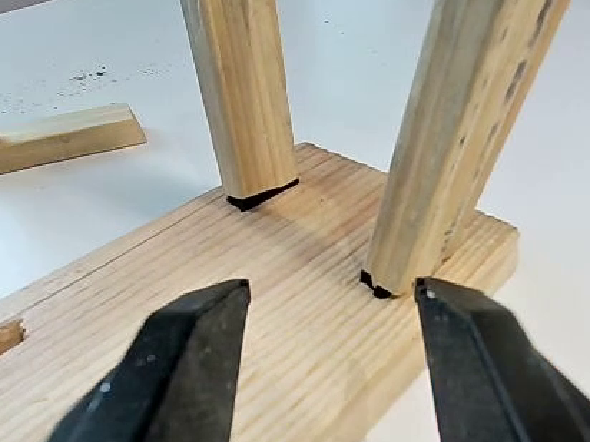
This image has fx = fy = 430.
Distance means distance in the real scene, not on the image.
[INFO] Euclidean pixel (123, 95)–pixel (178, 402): 0.398 m
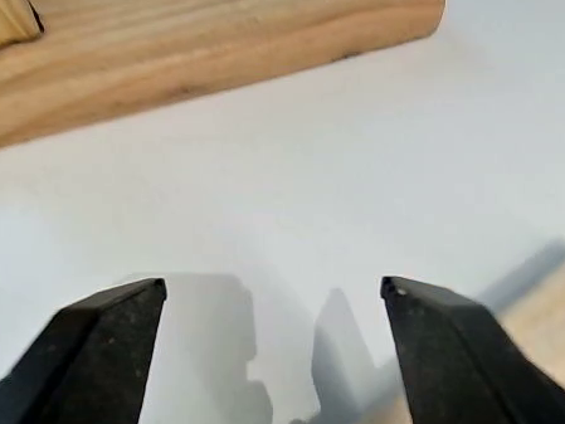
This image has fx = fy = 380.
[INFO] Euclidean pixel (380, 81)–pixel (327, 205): 0.076 m
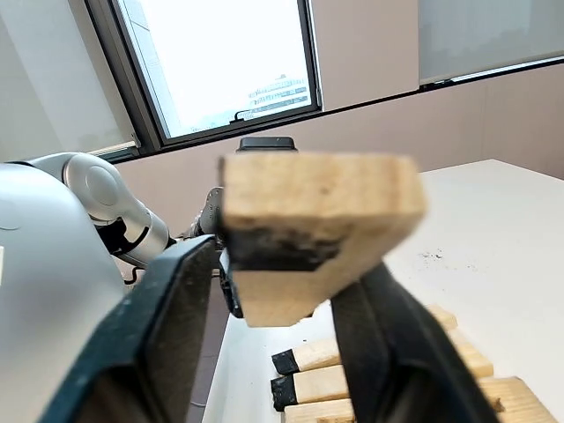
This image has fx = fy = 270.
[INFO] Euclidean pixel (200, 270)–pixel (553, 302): 0.463 m
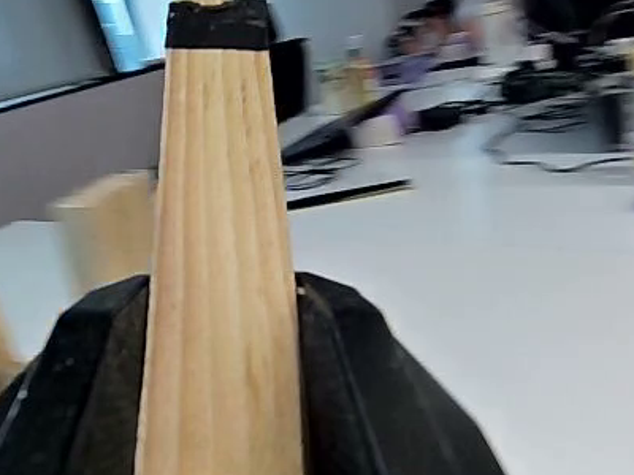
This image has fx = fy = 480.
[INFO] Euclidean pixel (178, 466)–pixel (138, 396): 0.012 m
